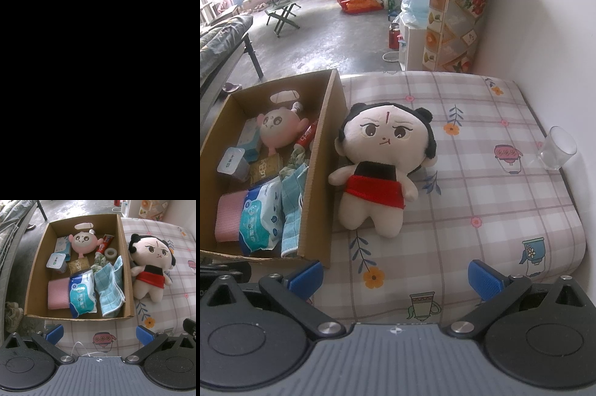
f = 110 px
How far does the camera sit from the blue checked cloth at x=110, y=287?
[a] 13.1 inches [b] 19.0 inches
[a] 13.1 inches
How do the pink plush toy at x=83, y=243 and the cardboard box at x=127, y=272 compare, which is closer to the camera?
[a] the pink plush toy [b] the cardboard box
[b] the cardboard box
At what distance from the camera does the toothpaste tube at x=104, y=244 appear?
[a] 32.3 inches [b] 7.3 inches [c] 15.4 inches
[c] 15.4 inches
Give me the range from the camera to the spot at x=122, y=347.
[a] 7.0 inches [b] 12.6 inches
[b] 12.6 inches
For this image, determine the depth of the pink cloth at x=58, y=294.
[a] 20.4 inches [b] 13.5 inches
[b] 13.5 inches
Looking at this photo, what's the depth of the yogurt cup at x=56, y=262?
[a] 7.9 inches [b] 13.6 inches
[b] 13.6 inches
